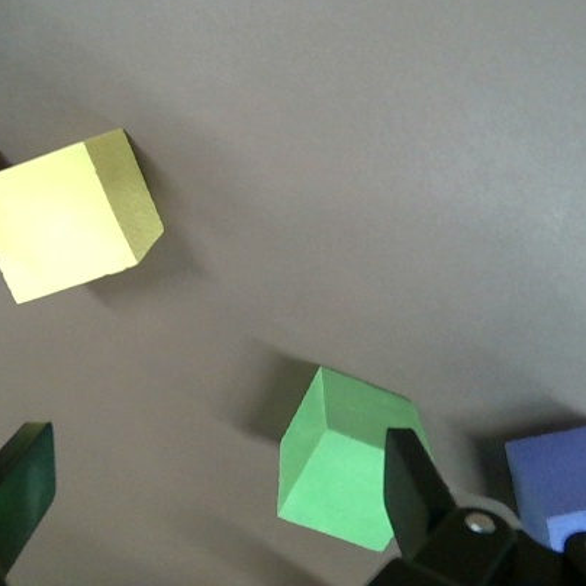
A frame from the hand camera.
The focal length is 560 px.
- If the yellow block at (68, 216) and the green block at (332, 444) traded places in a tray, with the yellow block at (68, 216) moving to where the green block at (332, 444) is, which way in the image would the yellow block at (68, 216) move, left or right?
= right
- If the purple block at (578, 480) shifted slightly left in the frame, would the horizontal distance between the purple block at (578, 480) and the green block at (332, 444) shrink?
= yes
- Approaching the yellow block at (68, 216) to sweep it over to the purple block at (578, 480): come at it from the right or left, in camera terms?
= left
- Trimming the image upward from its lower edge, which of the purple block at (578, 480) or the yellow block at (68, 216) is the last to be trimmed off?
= the yellow block
